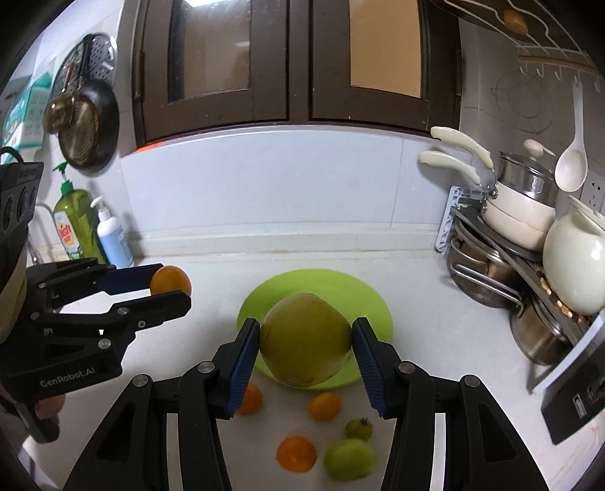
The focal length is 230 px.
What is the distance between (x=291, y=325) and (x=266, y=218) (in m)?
0.385

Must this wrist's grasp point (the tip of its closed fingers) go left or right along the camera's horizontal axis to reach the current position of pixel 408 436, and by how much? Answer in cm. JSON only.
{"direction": "right", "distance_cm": 2.6}

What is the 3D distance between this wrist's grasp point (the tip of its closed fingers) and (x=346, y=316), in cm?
22.9

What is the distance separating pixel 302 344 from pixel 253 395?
0.168 metres

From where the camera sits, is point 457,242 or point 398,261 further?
point 398,261

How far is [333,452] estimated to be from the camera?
0.159m

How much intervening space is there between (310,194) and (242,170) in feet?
0.454

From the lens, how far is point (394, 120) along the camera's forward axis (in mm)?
409

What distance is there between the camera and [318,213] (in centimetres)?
46.3

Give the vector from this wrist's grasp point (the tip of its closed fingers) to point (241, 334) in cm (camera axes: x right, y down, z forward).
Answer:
(-3.1, -0.2, -2.8)

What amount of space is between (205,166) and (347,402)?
0.450 metres

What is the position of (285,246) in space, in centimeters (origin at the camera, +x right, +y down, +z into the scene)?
(-4.2, -2.8, 48.5)

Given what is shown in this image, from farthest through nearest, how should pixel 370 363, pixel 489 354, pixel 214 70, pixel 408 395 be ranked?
pixel 214 70 → pixel 489 354 → pixel 370 363 → pixel 408 395

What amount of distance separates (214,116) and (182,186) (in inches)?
6.34

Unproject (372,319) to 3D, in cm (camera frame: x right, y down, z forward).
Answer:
(9.8, 8.7, 32.5)

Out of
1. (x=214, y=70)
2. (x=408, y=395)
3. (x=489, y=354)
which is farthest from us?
(x=214, y=70)

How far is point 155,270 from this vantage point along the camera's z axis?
150 mm

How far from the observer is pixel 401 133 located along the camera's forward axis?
39.4 cm

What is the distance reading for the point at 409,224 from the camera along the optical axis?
0.483 metres

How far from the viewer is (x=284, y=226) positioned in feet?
1.557

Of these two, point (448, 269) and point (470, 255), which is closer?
point (470, 255)

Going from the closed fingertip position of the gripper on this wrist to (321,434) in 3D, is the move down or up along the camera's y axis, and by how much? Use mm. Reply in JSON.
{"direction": "down", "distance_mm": 155}

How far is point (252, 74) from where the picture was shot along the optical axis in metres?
0.347

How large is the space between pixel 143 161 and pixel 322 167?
1.223ft

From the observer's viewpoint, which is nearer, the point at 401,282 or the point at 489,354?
the point at 489,354

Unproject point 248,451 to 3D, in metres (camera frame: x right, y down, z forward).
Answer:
(-0.061, 0.205, 0.181)

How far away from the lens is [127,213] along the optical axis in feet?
1.400
